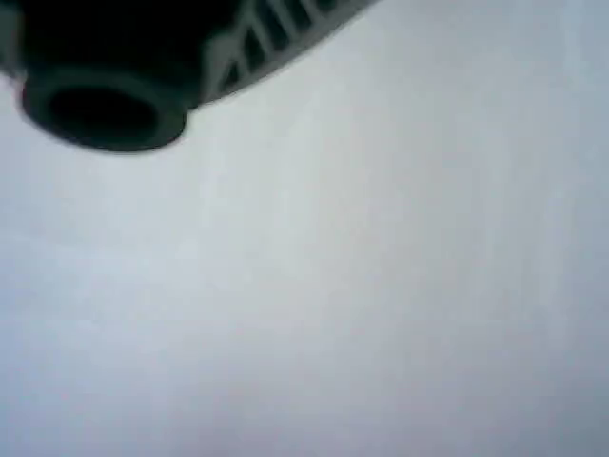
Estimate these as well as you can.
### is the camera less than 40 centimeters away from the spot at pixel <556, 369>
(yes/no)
Yes

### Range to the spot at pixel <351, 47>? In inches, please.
Maybe 8.1 inches.

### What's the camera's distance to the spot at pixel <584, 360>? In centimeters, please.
The depth is 23.7 centimeters.

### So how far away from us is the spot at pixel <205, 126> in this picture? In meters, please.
It's roughly 0.217 meters from the lens.

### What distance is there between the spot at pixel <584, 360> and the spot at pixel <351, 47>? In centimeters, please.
The distance is about 20.8 centimeters.

